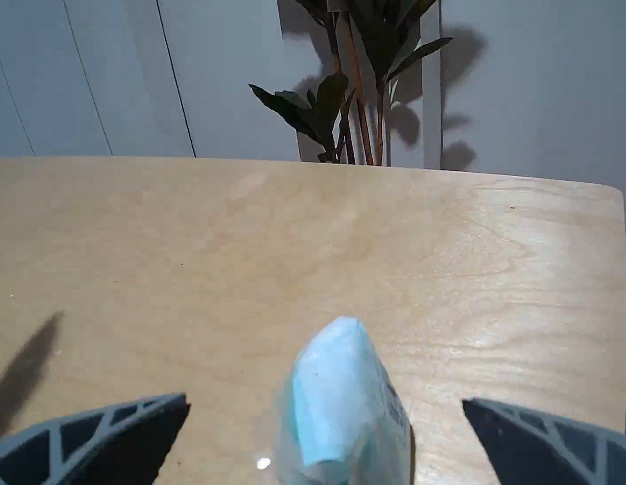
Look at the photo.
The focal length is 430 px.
Question: So how far away from us is the wooden table at 194,242 in this picture? Report lengths in metres.
Answer: 0.353 metres

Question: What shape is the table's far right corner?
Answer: Rounded

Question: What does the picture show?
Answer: A gripper's two dark fingers are on either side of a pale blue item in clear plastic on a light wooden table, with a leafy plant behind it.

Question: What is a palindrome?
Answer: A palindrome is a word or phrase that reads the same forwards and backwards.

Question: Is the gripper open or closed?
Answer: Open

